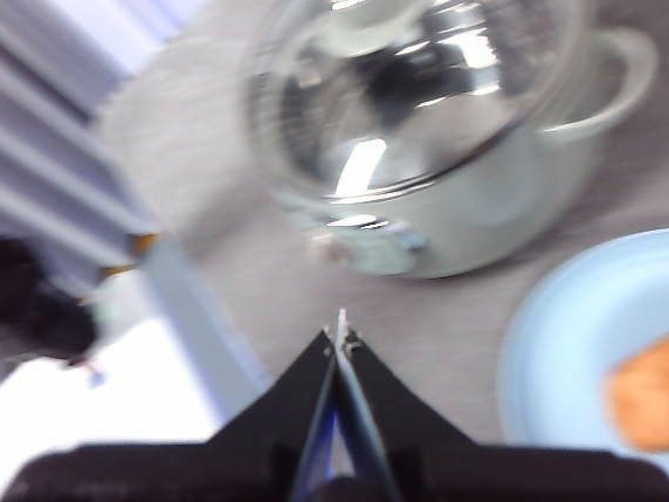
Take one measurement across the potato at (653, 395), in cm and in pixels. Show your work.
True size: about 5.5 cm
Edges: (653, 344), (653, 452)
Size in the image = 452 - 344 = 108 px
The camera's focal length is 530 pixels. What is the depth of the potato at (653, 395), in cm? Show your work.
Distance = focal length * true size / size in the image = 530 * 5.5 / 108 = 27.0 cm
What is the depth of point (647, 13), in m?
0.440
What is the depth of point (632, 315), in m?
0.338
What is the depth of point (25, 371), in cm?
59.5
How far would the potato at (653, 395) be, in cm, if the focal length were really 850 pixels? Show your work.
Distance = focal length * true size / size in the image = 850 * 5.5 / 108 = 43.3 cm
